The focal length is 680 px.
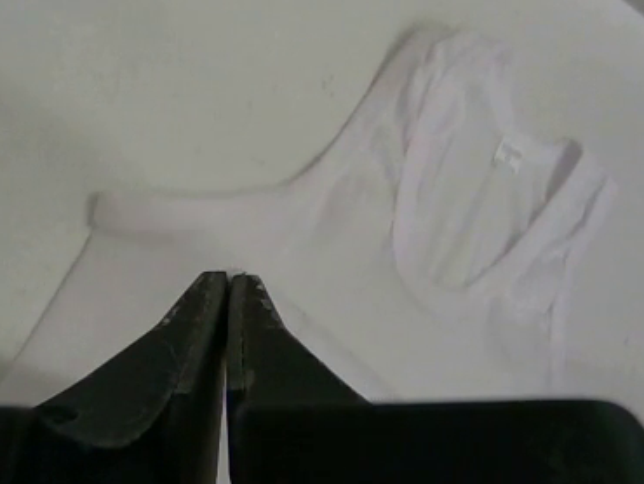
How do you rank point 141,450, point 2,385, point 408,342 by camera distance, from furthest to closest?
point 408,342 > point 2,385 > point 141,450

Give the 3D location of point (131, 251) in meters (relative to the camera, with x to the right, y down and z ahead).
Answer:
(-0.086, 0.004, 0.298)

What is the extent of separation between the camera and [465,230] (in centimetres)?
41.6

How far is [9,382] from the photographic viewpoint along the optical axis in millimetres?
261

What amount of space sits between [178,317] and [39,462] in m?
0.076

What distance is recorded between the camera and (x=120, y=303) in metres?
0.292

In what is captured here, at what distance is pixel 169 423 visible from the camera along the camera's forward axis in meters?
0.070

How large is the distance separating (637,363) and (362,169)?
252 millimetres

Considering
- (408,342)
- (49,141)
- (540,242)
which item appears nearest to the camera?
(49,141)

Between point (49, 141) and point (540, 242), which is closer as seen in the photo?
point (49, 141)

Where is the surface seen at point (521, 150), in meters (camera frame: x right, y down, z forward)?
(0.129, -0.060, 0.458)

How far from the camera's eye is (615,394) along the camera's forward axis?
1.540 ft

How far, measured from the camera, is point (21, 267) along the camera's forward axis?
270mm

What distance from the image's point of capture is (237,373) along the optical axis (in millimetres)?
90

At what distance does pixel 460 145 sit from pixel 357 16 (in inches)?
3.98

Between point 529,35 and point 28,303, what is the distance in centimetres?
38.1

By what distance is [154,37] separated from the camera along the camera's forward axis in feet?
1.054

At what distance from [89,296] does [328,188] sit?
0.140m

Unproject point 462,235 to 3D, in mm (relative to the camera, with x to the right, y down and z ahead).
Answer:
(82, -4, 415)

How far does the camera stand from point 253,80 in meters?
0.349

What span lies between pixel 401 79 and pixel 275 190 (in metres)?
0.118

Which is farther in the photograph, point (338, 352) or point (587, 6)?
point (587, 6)

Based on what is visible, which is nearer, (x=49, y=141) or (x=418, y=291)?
(x=49, y=141)
